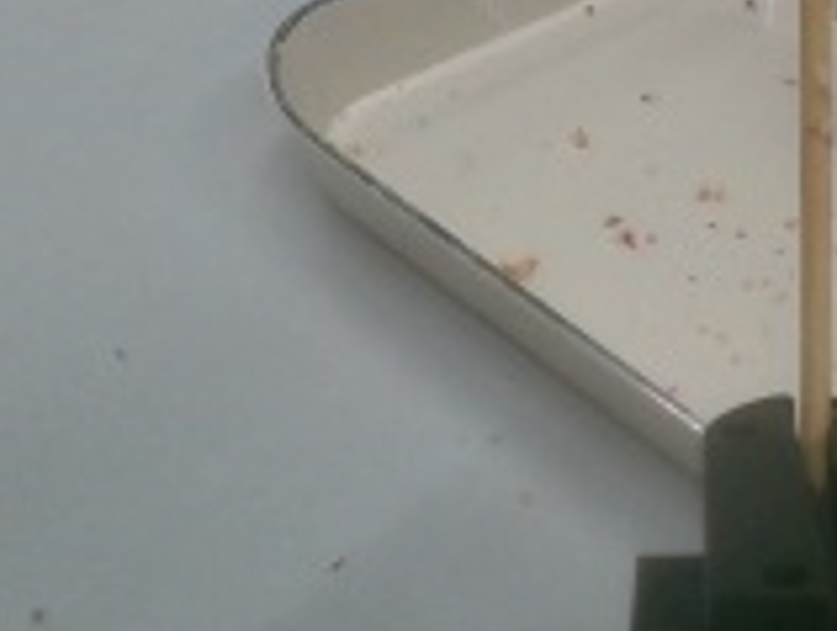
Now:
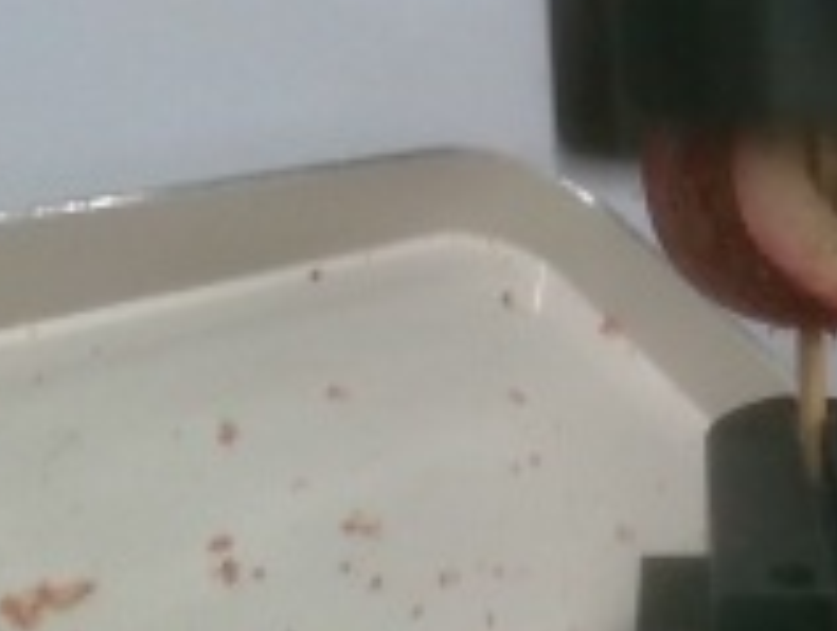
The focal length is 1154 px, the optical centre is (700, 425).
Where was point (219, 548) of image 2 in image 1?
[614, 224]
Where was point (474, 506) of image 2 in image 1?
[790, 169]
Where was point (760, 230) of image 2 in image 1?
moved
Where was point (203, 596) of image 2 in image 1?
[617, 259]
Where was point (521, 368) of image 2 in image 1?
[783, 59]
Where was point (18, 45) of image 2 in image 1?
out of view
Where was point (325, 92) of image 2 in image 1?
out of view
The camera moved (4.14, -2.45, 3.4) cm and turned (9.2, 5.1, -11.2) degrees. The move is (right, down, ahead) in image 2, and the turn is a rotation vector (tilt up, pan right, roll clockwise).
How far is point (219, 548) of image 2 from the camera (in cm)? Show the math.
Same point in image 1: (614, 224)
Lens distortion: small
With the camera's turn undone = (614, 224) rotated by (-9.2, -5.1, 11.2) degrees = (535, 387)
Shift in x = 535 - 219 = 316 px
Pixels from centre = 535 - 700 = -165 px
Depth = (focal length * move right - pixels from centre * move ahead) / shift = (1154 * 4.14 - (-165) * 3.4) / 316 = (4777.56 - (-561)) / 316 = 5338.56 / 316 = 16.9 cm
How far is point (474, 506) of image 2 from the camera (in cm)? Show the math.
Same point in image 1: (790, 169)
Lens distortion: small
With the camera's turn undone = (790, 169) rotated by (-9.2, -5.1, 11.2) degrees = (716, 370)
Shift in x = 716 - 474 = 242 px
Pixels from centre = 716 - 700 = 16 px
Depth = (focal length * move right - pixels from centre * move ahead) / shift = (1154 * 4.14 - 16 * 3.4) / 242 = (4777.56 - 54.4) / 242 = 4723.16 / 242 = 19.5 cm
